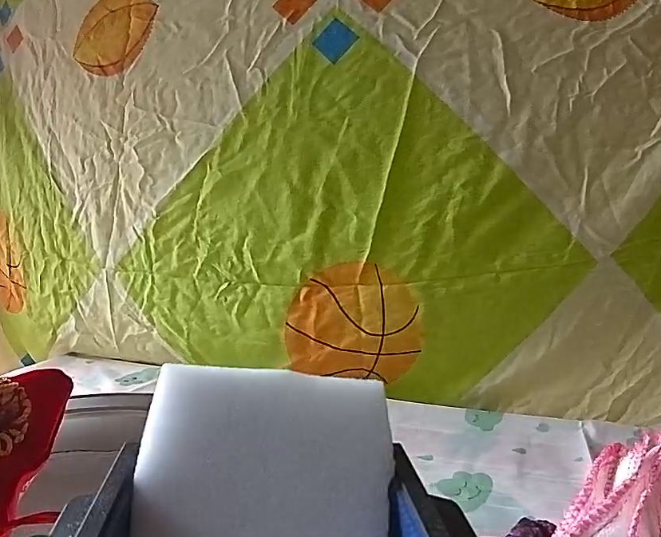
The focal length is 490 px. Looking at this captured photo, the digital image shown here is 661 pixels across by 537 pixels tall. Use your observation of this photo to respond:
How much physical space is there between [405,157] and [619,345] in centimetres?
28.5

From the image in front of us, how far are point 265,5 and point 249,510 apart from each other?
20.41 inches

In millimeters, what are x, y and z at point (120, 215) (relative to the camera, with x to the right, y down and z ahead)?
(-256, -70, 564)

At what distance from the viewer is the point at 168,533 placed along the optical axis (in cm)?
8.0

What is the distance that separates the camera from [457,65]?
1.414 feet

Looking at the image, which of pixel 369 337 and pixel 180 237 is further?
pixel 180 237

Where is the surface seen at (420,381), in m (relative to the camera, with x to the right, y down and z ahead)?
(0.096, 0.116, 0.499)

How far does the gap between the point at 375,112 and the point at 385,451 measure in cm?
41.0

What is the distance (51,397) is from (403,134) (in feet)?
1.26

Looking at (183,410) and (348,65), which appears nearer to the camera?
(183,410)

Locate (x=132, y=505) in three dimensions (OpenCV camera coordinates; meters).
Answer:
(-0.038, 0.046, 0.083)

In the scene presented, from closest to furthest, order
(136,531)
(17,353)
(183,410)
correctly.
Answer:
1. (136,531)
2. (183,410)
3. (17,353)

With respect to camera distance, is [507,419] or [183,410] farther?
[507,419]

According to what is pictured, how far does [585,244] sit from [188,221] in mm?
416

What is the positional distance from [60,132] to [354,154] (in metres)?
0.41

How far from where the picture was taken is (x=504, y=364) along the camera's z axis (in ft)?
1.55

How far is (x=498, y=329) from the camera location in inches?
18.23

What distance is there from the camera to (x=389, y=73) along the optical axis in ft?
1.48

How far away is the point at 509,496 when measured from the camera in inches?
12.62

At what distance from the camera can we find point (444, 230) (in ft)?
1.49

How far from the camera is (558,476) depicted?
1.127ft

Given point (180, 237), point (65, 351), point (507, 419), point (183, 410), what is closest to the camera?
point (183, 410)

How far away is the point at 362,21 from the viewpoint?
0.45 meters
